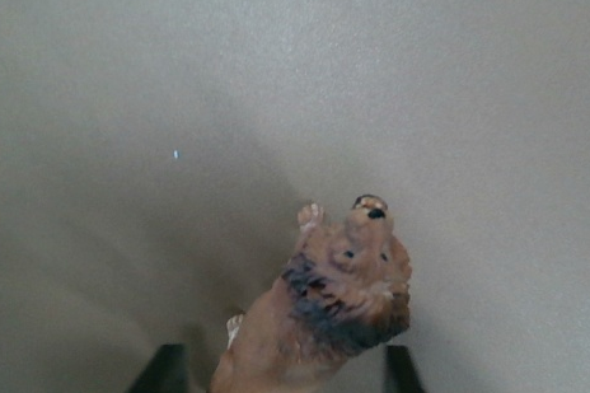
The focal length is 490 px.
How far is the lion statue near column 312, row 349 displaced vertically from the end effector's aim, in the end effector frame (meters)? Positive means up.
0.022
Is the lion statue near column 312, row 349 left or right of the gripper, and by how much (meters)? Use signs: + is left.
-0.010
